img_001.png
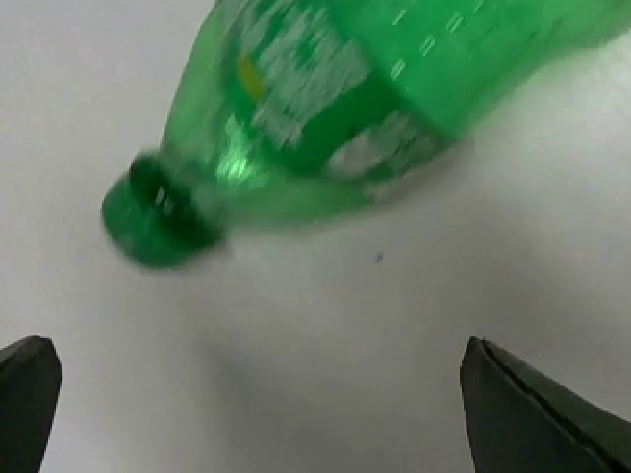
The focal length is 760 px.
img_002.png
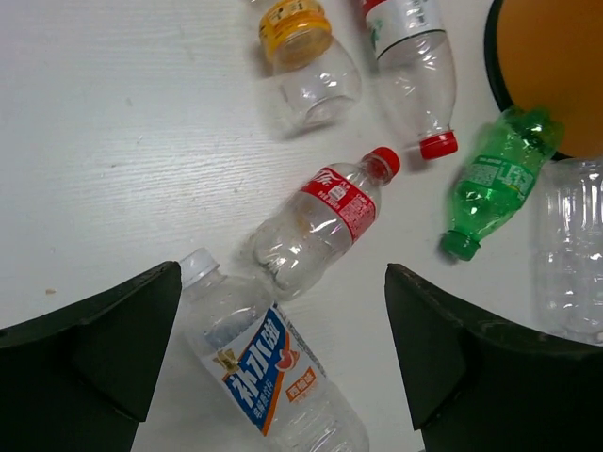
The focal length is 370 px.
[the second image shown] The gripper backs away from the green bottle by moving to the left.
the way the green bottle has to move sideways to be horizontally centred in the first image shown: left.
